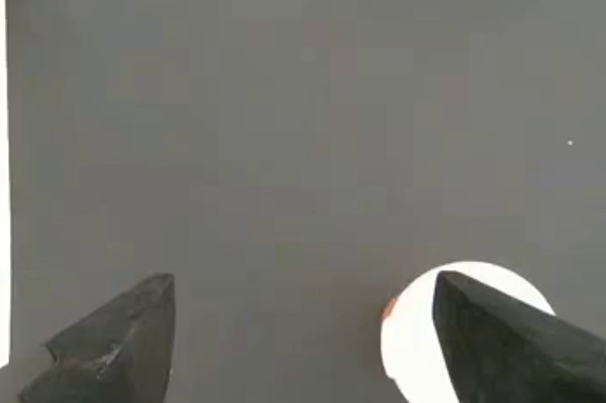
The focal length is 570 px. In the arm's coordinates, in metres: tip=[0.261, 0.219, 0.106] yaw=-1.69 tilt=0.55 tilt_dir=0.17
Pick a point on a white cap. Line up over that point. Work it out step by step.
White cap: at (414, 365)
Spot straight below the gripper: (326, 292)
Gap right in the picture ≈ 0.027 m
Gap up in the picture ≈ -0.020 m
Picture right, in the arm's axes = (cos(yaw), sin(yaw)) = (cos(-1.69), sin(-1.69)) = (-0.119, -0.993)
Picture up, in the arm's axes = (-sin(yaw), cos(yaw)) = (0.993, -0.119)
Move = gap right × picture right + gap up × picture up = 0.027 × (-0.119, -0.993) + (-0.020) × (0.993, -0.119) = (-0.023, -0.024) m
Target = tip + move = (0.261, 0.219) + (-0.023, -0.024) = (0.238, 0.195) m
Length of the move = √((-0.023)² + (-0.024)²) = 0.033 m
Lined up already (within 0.02 m)? 0.033 ≥ 0.02, so no
